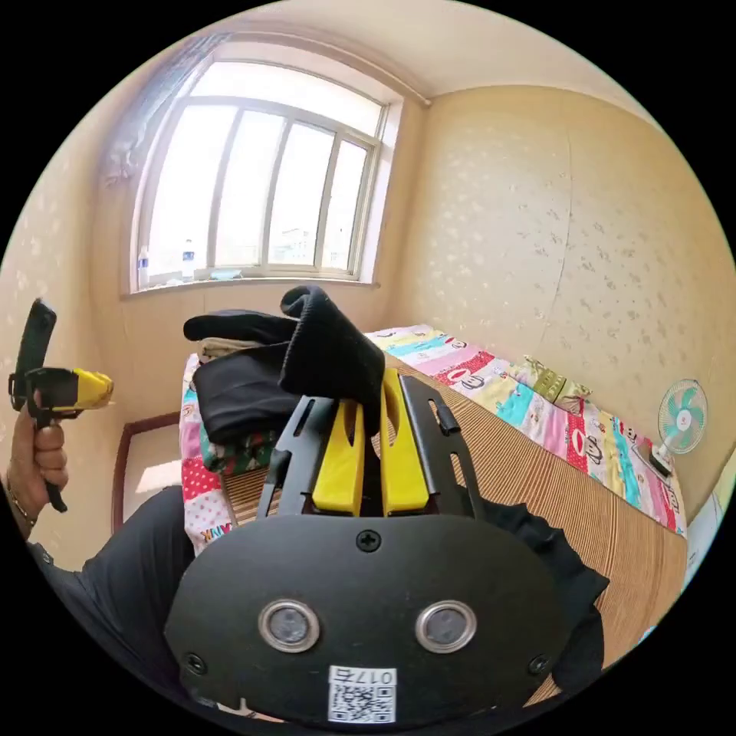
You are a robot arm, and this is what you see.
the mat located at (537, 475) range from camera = 0.5 metres
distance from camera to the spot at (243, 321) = 0.6 metres
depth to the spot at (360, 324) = 2.1 metres
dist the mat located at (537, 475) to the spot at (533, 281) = 1.4 metres
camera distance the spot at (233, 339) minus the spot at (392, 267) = -1.4 metres
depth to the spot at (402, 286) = 2.1 metres
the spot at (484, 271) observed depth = 1.5 metres
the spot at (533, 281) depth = 1.2 metres
